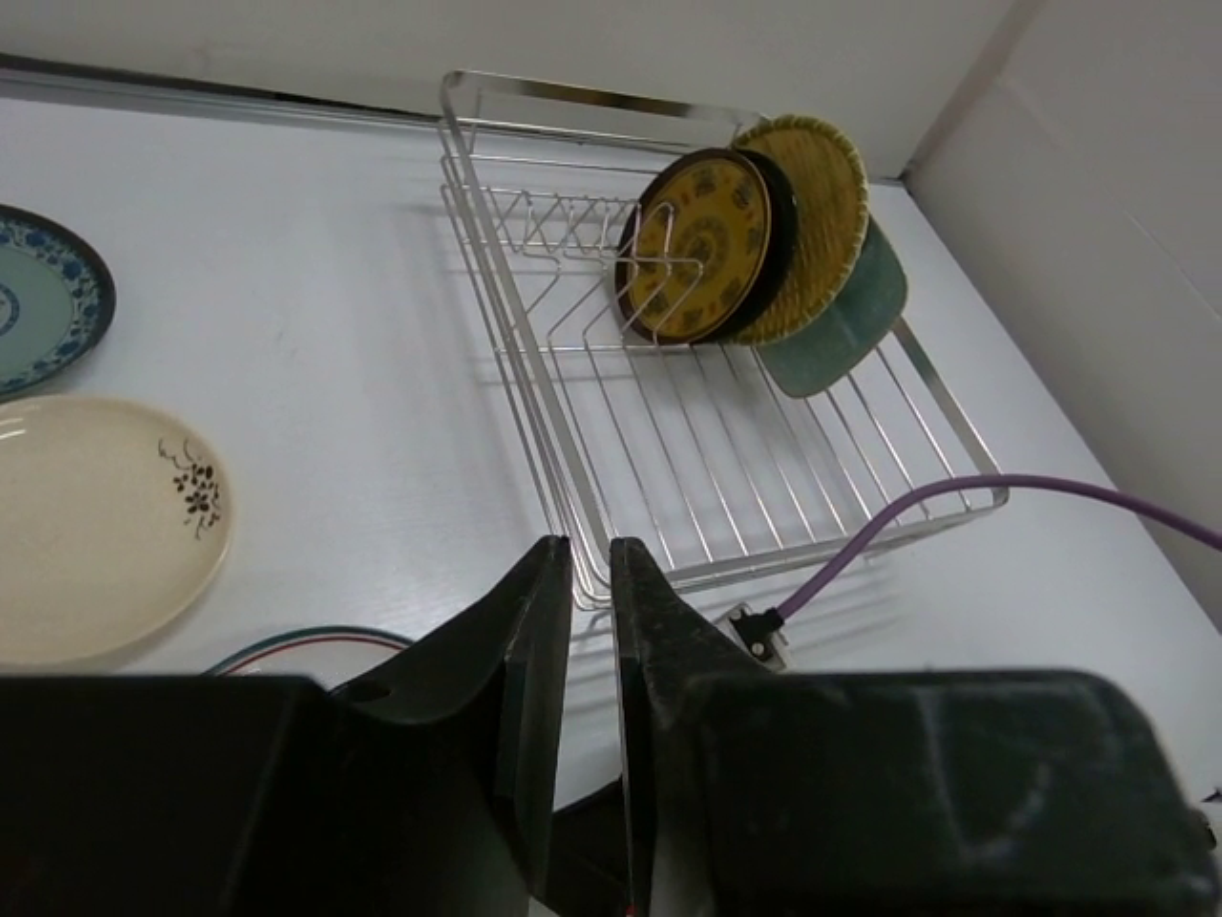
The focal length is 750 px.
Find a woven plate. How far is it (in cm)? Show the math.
Position in the image: (821, 161)
Edges: (800, 328), (802, 117)
Size in pixels = sqrt((802 - 800)**2 + (328 - 117)**2) = 211 px
True size ~ 16.2 cm
Depth = focal length * true size / size in pixels = 750 * 16.2 / 211 = 57.6 cm
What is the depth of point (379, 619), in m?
0.41
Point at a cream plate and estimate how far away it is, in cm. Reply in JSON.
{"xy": [117, 501], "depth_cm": 39.6}
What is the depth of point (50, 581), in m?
0.36
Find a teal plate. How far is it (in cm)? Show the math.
Position in the image: (816, 354)
Edges: (780, 389), (896, 257)
Size in pixels = sqrt((896 - 780)**2 + (389 - 257)**2) = 176 px
True size ~ 12.7 cm
Depth = focal length * true size / size in pixels = 750 * 12.7 / 176 = 54.1 cm
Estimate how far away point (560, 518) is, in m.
0.49
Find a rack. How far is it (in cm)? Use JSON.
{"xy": [673, 447], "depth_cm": 55.9}
